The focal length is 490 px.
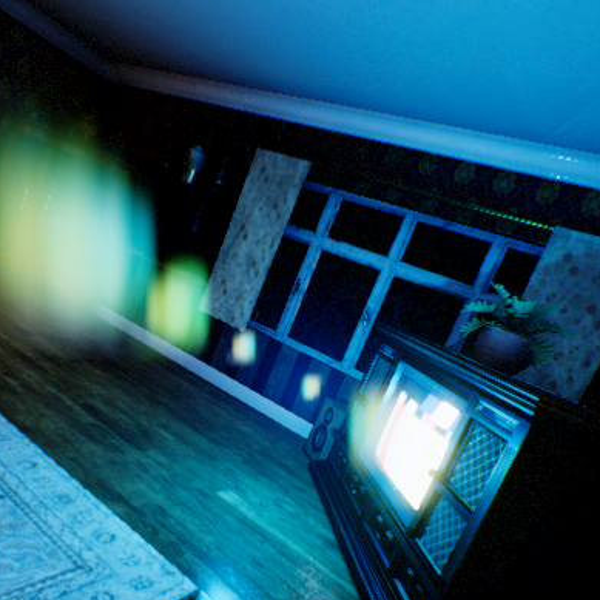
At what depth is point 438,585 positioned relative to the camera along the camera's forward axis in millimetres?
2131

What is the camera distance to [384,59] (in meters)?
4.01

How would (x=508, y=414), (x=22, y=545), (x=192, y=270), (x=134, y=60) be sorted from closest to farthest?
(x=22, y=545) → (x=508, y=414) → (x=192, y=270) → (x=134, y=60)

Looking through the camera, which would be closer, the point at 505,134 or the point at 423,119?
the point at 505,134

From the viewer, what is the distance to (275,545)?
2704 mm

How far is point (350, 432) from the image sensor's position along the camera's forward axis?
155 inches

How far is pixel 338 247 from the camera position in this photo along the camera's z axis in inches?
207

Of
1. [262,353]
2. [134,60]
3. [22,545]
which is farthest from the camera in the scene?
[134,60]

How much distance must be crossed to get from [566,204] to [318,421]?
2.76m

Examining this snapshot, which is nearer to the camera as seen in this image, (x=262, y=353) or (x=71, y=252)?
(x=262, y=353)

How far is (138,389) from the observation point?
442cm

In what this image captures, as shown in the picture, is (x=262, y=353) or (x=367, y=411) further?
(x=262, y=353)

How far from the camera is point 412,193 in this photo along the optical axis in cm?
477

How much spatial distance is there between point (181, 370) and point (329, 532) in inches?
120

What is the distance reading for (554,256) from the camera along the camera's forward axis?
4.11 metres

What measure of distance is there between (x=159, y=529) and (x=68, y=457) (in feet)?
2.56

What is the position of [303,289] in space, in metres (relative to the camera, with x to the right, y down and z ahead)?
(0.02, -0.08, 5.42)

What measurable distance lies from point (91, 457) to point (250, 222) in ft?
10.9

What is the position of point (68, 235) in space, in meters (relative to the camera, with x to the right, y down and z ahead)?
(-3.00, -0.79, 6.45)

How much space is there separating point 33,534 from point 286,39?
4017mm

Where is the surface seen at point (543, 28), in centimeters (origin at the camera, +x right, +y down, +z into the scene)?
(131, -143, 298)

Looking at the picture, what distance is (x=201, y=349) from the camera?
579 cm

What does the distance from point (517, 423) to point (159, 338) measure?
483 centimetres
